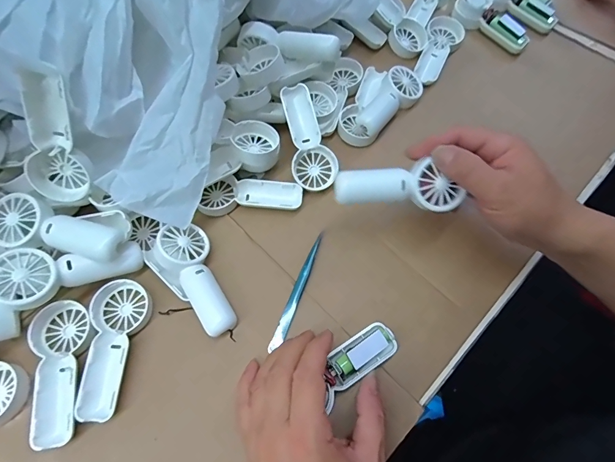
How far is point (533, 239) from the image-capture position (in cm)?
29.6

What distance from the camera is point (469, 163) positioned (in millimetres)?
284

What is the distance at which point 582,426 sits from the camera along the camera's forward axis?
32.9 cm

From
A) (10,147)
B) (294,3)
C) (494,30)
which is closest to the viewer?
(10,147)

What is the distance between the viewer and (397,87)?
1.359 ft

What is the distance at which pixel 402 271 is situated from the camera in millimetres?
352

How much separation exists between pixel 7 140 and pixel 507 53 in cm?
57.8

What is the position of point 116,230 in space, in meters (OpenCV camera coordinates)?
(-0.164, 0.000, 0.308)

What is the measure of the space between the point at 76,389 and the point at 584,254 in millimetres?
424

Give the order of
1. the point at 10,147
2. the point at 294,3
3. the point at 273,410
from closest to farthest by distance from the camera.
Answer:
the point at 273,410 → the point at 10,147 → the point at 294,3

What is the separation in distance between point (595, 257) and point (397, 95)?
248 mm

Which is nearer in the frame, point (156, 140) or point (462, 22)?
point (156, 140)

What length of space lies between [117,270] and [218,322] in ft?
0.333

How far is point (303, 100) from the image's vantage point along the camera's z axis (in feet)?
1.244

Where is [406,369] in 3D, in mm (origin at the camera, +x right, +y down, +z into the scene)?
(87, 121, 316)

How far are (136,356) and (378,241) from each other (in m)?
0.246

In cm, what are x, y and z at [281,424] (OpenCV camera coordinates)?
(-1.7, 13.1, 24.2)

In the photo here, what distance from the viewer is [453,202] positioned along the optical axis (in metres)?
0.306

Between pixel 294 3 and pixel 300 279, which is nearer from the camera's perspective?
pixel 300 279

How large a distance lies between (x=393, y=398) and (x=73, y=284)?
0.290m

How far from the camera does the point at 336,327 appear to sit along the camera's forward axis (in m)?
0.329

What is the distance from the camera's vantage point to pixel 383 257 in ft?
1.171
